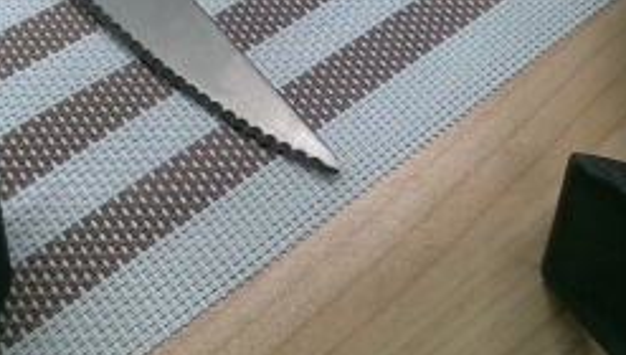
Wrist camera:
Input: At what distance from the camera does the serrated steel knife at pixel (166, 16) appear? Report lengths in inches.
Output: about 4.4 inches
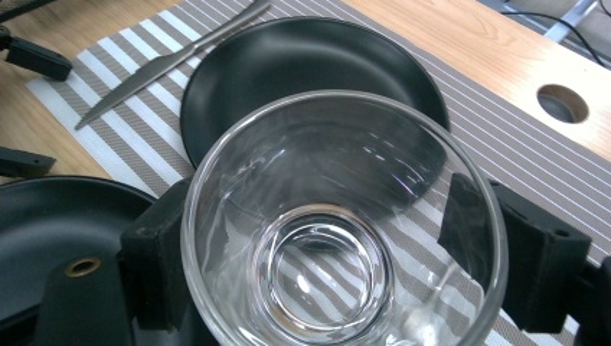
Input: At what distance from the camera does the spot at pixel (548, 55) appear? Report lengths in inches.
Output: about 13.3 inches
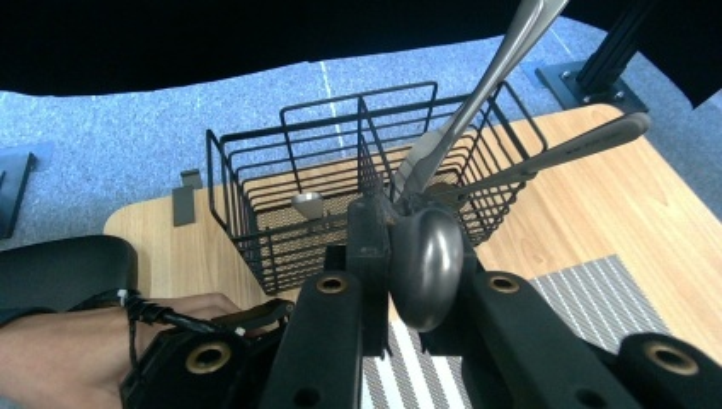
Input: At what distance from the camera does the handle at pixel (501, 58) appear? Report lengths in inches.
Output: about 10.0 inches
